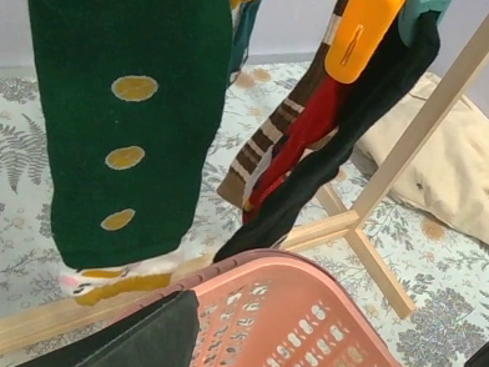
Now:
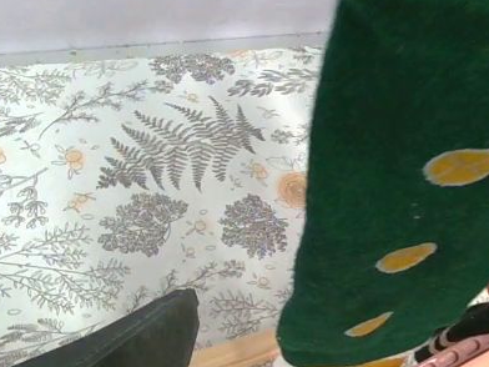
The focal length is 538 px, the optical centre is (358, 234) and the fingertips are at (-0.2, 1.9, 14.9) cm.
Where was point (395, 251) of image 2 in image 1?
[114, 150]
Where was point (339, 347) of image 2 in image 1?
[103, 243]
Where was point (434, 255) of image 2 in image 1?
[145, 158]
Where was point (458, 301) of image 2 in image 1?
[182, 204]
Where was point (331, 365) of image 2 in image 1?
[102, 265]
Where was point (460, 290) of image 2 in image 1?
[178, 193]
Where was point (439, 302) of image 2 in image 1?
[167, 203]
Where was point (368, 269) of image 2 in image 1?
[100, 163]
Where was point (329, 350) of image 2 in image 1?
[95, 246]
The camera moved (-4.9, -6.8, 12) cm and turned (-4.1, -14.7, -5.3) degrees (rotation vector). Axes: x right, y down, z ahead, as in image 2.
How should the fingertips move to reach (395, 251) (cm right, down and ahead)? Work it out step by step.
In image 1: (114, 150)
Lens distortion: small
Without the rotation = (114, 150) rotated by (4.1, 14.7, 5.3) degrees = (273, 103)
Parallax in y = 103 - 251 = -148 px
Pixels from centre = 103 - 234 = -131 px
Depth = (focal length × move down - pixels from centre × move ahead) / parallax = (538 × (-6.8) - (-131) × 12) / (-148) = (-3658.4 - (-1572)) / (-148) = -2086.4 / (-148) = 14.1 cm
Right of the camera = (x - centre x) × depth / focal length = (395 - 358) × 14.1 / 538 = 1.0 cm
Down from the camera = (y - centre y) × depth / focal length = (251 - 234) × 14.1 / 538 = 0.4 cm
From the fingertips = (right, down, depth) - fingertips = (1.0, 0.4, 14.1) - (-0.2, 1.9, 14.9) = (1.2, -1.5, -0.8) cm
Would closing now pinch that exact spot? maybe
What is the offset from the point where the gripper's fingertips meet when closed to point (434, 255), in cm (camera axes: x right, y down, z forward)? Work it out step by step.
In image 1: (145, 158)
Lens distortion: small
Without the rotation = (145, 158) rotated by (4.1, 14.7, 5.3) degrees = (300, 112)
Parallax in y = 112 - 255 = -143 px
Pixels from centre = 112 - 234 = -122 px
Depth = (focal length × move down - pixels from centre × move ahead) / parallax = (538 × (-6.8) - (-122) × 12) / (-143) = (-3658.4 - (-1464)) / (-143) = -2194.4 / (-143) = 15.3 cm
Right of the camera = (x - centre x) × depth / focal length = (434 - 358) × 15.3 / 538 = 2.2 cm
Down from the camera = (y - centre y) × depth / focal length = (255 - 234) × 15.3 / 538 = 0.6 cm
From the fingertips = (right, down, depth) - fingertips = (2.2, 0.6, 15.3) - (-0.2, 1.9, 14.9) = (2.4, -1.3, 0.4) cm
Would closing now pinch that exact spot? maybe
